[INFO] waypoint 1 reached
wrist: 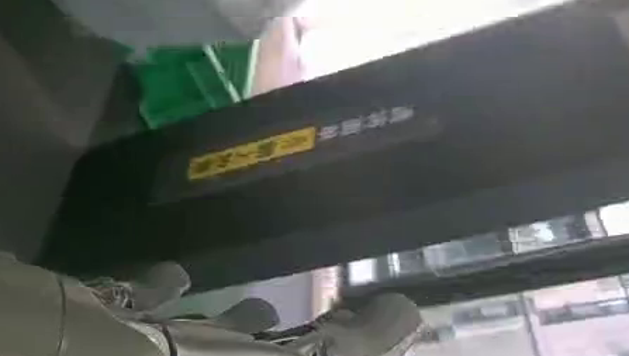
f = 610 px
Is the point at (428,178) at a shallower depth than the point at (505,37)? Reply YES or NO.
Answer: YES
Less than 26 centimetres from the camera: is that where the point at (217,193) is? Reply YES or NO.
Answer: NO
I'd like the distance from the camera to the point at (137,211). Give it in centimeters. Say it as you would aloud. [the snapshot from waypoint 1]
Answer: Forty-two centimetres
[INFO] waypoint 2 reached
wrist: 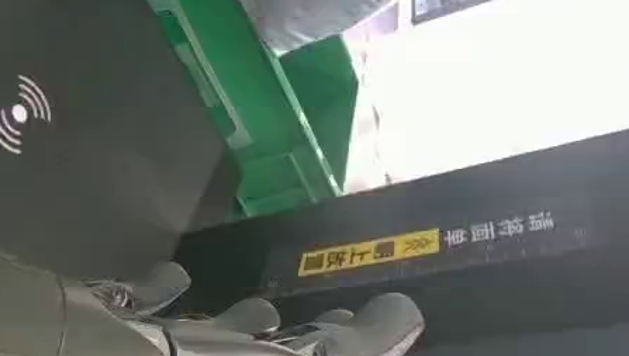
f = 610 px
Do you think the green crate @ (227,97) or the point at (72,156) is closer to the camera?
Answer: The point at (72,156)
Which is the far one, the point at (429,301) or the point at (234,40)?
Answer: The point at (234,40)
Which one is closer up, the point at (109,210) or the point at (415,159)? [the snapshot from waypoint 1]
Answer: The point at (415,159)
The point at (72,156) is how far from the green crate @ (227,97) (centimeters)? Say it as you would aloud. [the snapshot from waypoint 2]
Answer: Twenty-one centimetres
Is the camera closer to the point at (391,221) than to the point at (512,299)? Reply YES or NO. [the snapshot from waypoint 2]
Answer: NO
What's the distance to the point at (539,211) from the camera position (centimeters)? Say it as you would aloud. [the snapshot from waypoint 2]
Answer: Thirty-seven centimetres
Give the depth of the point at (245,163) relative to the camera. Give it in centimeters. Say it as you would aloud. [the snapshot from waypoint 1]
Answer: Forty-one centimetres
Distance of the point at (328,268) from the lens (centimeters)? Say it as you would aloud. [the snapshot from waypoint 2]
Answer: Forty centimetres
